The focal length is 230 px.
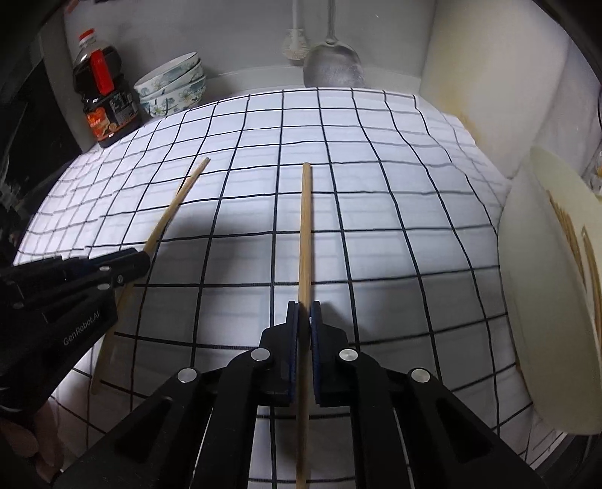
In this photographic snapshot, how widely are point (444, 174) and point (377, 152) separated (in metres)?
0.07

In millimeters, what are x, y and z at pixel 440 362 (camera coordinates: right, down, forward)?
(81, 63, 108)

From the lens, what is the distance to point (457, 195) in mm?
175

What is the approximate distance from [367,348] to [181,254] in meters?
0.14

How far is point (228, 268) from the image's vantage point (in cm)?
14.7

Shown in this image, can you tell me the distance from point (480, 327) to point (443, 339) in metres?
0.03

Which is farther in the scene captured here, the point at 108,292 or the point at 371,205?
the point at 371,205

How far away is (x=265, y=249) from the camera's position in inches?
6.07

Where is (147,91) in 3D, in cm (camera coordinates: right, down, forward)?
(-23.1, -24.6, 22.0)

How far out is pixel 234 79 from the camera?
1.054 feet

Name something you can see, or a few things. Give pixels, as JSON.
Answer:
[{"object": "holder", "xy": [534, 301]}]

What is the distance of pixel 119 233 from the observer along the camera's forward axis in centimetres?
16.7

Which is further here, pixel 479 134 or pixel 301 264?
pixel 479 134

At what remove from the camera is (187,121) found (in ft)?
0.83

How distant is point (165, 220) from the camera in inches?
6.71

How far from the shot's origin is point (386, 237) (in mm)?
156

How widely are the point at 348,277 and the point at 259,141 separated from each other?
0.580 feet

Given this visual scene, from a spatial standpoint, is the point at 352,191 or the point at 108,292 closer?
the point at 108,292
